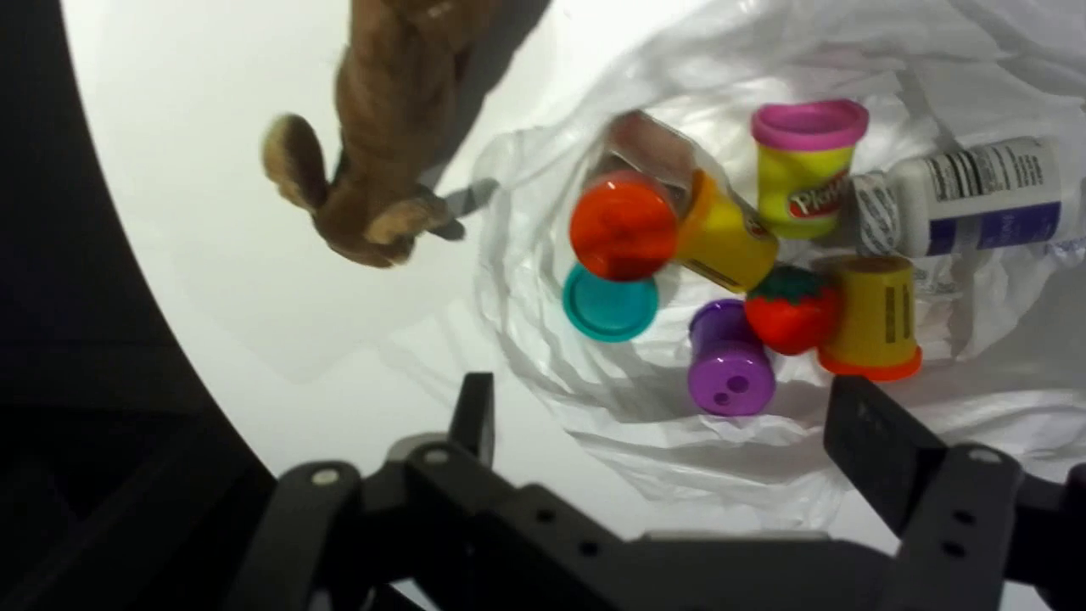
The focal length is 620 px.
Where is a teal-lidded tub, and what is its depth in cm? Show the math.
Position in the image: (612, 303)
Opposite edges: (561, 296), (655, 315)
Size in the image = sqrt((655 - 561)**2 + (315 - 296)**2) = 96 px
Actual size ~ 5.1 cm
Distance from the camera = focal length * actual size / size in the image = 620 * 5.1 / 96 = 32.9 cm
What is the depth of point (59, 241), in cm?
150.0
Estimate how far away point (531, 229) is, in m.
0.341
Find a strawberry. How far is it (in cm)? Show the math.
Position in the image: (792, 314)
Opposite edges: (779, 352), (804, 269)
Size in the image = sqrt((804 - 779)**2 + (352 - 269)**2) = 87 px
Actual size ~ 4.6 cm
Distance from the camera = focal length * actual size / size in the image = 620 * 4.6 / 87 = 32.8 cm
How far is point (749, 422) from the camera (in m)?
0.339
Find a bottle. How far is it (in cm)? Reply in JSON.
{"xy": [985, 200], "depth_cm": 27.2}
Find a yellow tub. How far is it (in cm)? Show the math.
Position in the image: (730, 238)
Opposite edges: (692, 270), (744, 209)
Size in the image = sqrt((744 - 692)**2 + (270 - 209)**2) = 80 px
Actual size ~ 4.0 cm
Distance from the camera = focal length * actual size / size in the image = 620 * 4.0 / 80 = 31.0 cm
